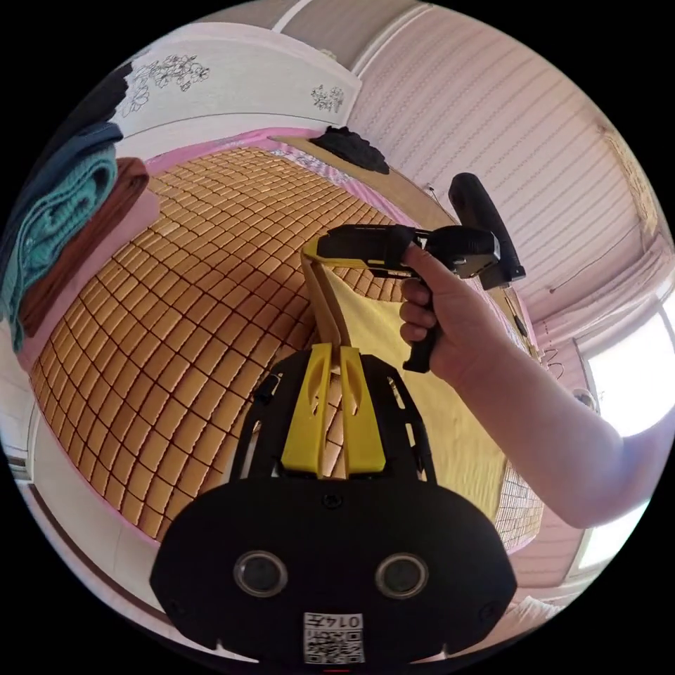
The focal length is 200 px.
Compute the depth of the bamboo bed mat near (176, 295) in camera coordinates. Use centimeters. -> Approx. 21.3 centimeters
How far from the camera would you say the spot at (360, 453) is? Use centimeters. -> Approx. 6.4 centimeters
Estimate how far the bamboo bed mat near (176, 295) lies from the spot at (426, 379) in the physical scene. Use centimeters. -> Approx. 44.1 centimeters
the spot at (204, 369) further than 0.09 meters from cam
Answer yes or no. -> Yes
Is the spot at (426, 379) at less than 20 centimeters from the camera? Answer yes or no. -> No
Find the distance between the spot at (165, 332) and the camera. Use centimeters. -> Approx. 19.1 centimeters
